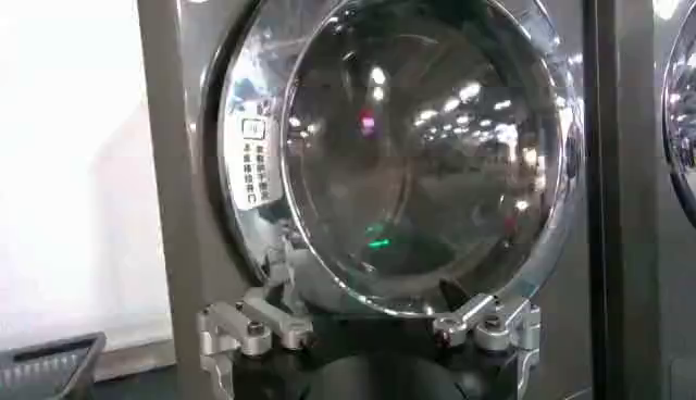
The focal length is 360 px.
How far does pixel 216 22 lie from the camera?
42.0cm

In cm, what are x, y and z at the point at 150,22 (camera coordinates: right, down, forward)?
(-22.6, -20.8, 40.6)

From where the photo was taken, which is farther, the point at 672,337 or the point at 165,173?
the point at 672,337

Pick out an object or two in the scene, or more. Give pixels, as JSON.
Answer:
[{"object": "glass", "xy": [418, 152]}]

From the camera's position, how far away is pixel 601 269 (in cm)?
61.4

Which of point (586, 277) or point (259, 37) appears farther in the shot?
point (586, 277)

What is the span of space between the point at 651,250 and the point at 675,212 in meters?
0.080

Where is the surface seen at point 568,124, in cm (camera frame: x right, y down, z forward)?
(32.0, -11.7, 52.0)

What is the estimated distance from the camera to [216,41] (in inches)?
16.56

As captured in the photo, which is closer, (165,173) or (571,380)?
(165,173)

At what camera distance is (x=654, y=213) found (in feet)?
1.981

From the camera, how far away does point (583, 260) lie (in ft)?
2.010

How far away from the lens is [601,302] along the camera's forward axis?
62.4 centimetres

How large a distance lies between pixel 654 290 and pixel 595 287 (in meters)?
0.099

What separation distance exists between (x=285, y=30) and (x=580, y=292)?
24.62 inches

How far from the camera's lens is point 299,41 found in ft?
1.408

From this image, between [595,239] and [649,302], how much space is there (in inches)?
5.85

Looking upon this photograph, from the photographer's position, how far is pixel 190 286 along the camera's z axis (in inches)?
16.92
